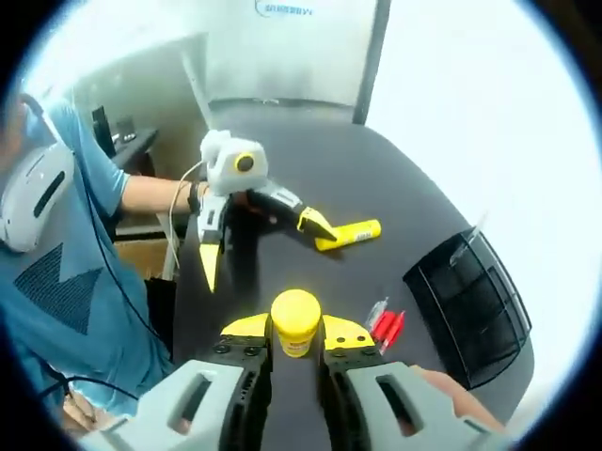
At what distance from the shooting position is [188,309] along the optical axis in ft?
0.685

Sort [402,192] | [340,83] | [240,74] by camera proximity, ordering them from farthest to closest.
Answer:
[340,83]
[240,74]
[402,192]

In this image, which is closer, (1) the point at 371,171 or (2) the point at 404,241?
(2) the point at 404,241

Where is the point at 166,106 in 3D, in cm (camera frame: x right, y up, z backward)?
(-59.2, 52.8, -62.5)

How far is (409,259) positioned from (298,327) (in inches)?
10.93

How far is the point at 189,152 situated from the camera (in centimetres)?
82.6

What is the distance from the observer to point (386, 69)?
1.998 ft

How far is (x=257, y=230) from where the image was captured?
1.035 ft

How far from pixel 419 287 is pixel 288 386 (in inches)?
8.78

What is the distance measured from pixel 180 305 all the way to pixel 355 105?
3.414ft

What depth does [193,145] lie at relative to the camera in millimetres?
805

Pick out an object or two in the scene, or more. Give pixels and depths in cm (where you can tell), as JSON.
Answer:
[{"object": "mesh holder", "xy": [468, 305]}, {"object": "red pens", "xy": [386, 324], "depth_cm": 21.6}]

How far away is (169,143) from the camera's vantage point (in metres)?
0.754

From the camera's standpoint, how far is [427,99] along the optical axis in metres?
0.472

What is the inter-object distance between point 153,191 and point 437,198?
2.269 feet

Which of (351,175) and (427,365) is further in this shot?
(351,175)

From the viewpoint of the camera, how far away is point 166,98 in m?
0.595

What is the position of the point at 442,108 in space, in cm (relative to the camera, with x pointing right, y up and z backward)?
(45.3, 36.8, -42.5)
